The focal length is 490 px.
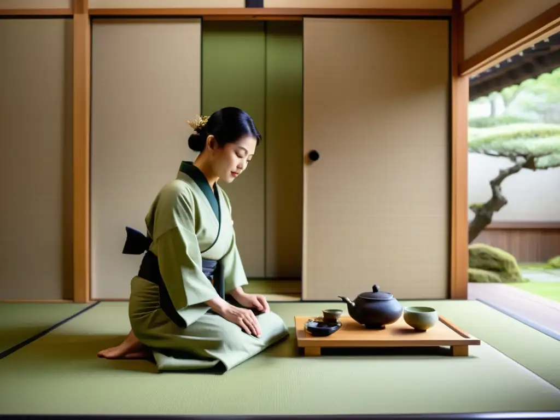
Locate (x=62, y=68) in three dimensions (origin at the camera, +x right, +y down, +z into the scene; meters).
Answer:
(-1.61, -1.05, 3.64)

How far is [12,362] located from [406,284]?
2.61 metres

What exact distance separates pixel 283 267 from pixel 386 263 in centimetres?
142

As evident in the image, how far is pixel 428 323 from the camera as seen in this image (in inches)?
91.0

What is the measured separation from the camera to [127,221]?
12.0 ft

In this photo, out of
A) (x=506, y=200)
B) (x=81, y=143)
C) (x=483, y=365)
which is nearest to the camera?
(x=483, y=365)

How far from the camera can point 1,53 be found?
3654 mm

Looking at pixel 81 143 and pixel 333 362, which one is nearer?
pixel 333 362

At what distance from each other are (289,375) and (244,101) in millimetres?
3338

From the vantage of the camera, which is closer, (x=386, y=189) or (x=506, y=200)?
(x=386, y=189)

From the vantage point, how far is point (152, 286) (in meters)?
2.24

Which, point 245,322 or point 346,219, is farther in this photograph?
point 346,219

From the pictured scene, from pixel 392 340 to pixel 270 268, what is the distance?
2.72m

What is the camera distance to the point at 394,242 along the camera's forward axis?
3.67 meters

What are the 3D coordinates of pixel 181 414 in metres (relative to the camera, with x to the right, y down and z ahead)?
(-0.31, 0.65, 1.57)

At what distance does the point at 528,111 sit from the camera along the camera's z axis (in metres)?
6.89

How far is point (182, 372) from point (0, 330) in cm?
140

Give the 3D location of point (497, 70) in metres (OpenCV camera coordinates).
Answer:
(2.45, -1.57, 5.55)

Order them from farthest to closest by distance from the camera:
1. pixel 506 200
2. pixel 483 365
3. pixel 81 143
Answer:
pixel 506 200
pixel 81 143
pixel 483 365

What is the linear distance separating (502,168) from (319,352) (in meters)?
5.18

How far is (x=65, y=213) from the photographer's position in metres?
3.66

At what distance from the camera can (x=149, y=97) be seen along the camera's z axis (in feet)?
11.9

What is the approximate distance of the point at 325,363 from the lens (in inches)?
83.7
